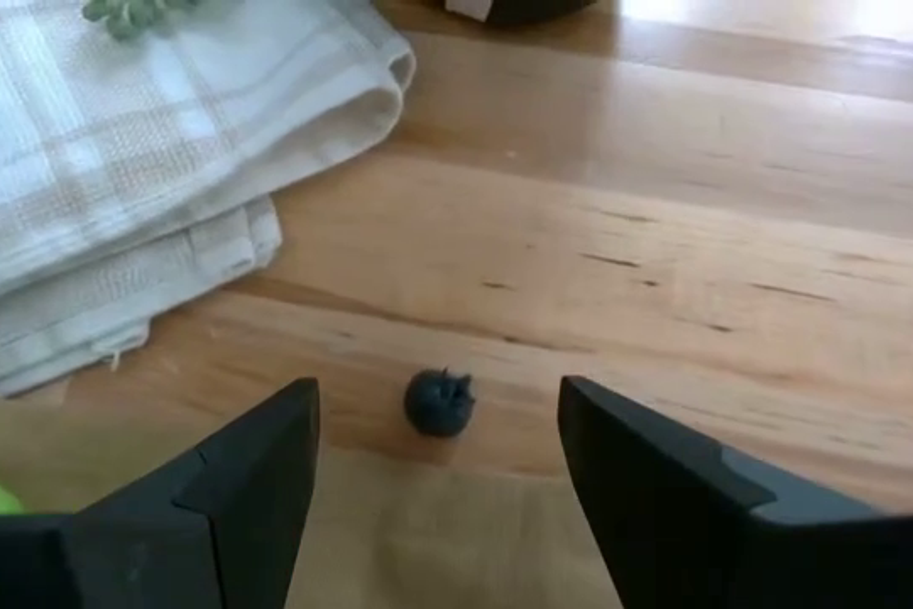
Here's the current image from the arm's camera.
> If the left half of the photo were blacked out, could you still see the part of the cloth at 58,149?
no
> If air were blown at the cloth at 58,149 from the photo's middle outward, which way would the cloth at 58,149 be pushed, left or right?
left
